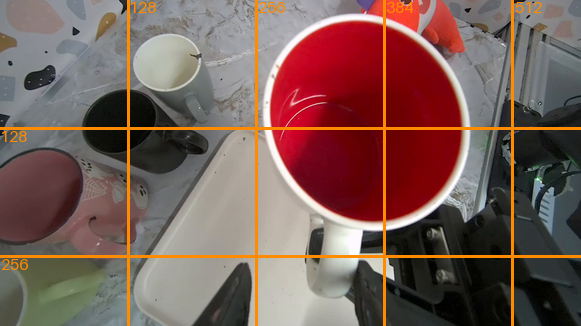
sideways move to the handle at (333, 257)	Right by 13mm.
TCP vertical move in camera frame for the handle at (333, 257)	Up.
